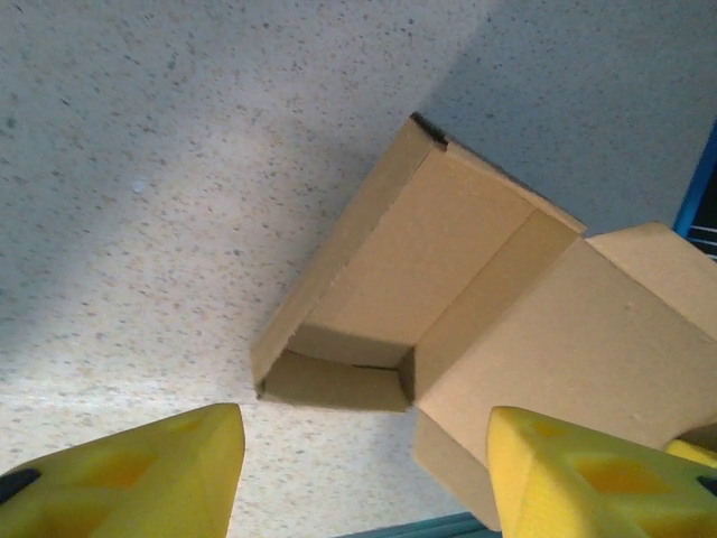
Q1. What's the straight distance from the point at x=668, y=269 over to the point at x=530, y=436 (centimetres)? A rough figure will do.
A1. 26

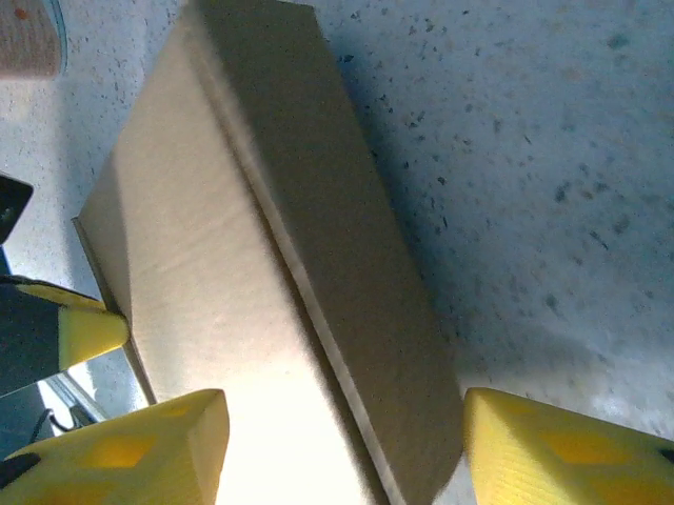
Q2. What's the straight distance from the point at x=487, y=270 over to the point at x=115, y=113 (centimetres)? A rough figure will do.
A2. 24

